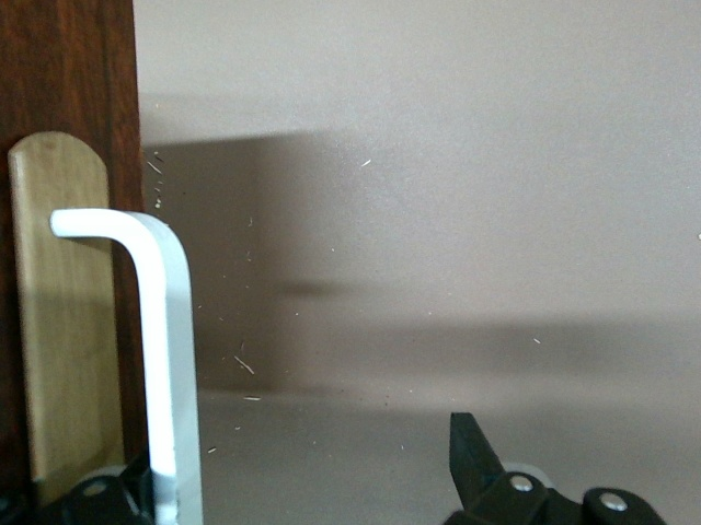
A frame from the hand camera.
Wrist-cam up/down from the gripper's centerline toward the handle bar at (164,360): up
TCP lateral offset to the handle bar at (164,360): 37 mm to the left
